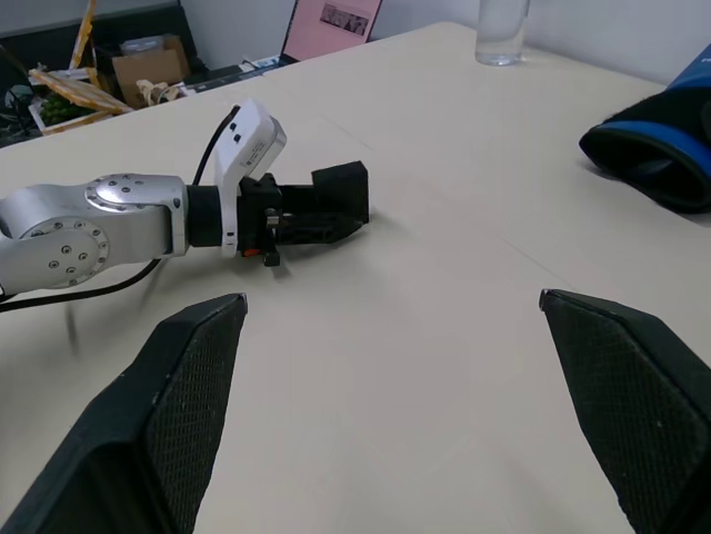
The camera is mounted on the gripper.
farther one between point 504,458 and point 69,340:
point 69,340
shallower of point 259,269 and point 674,338:
point 674,338
closer to camera (point 114,193 vs point 484,248):
point 114,193
point 132,367 depth (from camera) (centimeters):
6.6
